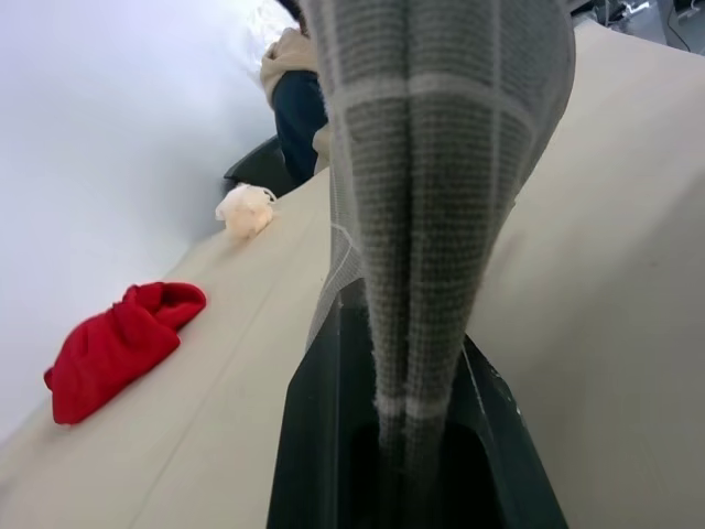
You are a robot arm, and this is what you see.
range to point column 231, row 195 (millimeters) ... 622
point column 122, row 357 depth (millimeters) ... 433
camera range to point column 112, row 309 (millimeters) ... 468
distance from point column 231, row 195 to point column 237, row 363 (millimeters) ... 339
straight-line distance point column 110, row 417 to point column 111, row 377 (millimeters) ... 39
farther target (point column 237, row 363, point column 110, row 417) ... point column 110, row 417
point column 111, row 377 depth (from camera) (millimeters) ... 430
